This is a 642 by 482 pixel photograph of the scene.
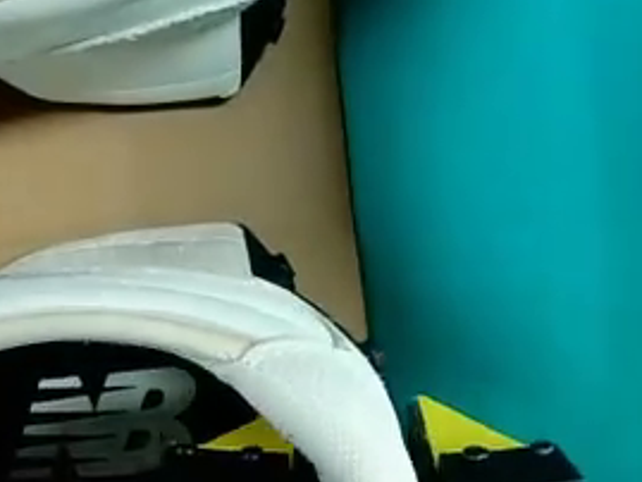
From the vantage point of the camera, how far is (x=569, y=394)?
101 millimetres

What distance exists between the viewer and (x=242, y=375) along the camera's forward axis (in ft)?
0.254

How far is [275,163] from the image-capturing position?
0.179 metres

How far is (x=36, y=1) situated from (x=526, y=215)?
0.113 m

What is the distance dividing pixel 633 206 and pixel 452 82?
0.062 meters

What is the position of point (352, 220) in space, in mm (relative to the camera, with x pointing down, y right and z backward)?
(-8, 12, -191)

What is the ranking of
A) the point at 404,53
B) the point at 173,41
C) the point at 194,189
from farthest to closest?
the point at 194,189
the point at 404,53
the point at 173,41

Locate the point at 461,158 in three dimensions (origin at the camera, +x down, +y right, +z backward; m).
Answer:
(-0.021, 0.037, -0.126)

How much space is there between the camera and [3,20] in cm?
7.8

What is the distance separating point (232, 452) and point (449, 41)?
110 mm

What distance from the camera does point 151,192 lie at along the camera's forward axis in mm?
163

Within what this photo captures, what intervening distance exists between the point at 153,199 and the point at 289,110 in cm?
5.9

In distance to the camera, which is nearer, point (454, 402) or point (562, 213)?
point (562, 213)

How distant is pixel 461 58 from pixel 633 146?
2.18 inches

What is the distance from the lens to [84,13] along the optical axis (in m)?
0.086

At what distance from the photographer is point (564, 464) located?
74 mm

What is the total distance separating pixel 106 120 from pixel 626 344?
162 mm

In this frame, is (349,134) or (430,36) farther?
(349,134)

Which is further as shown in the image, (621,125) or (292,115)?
(292,115)

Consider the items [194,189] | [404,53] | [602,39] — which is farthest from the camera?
[194,189]

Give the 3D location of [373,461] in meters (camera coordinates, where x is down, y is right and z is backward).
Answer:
(0.034, 0.008, -0.072)

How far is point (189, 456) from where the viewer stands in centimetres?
8.3

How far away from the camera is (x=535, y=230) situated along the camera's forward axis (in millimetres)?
105
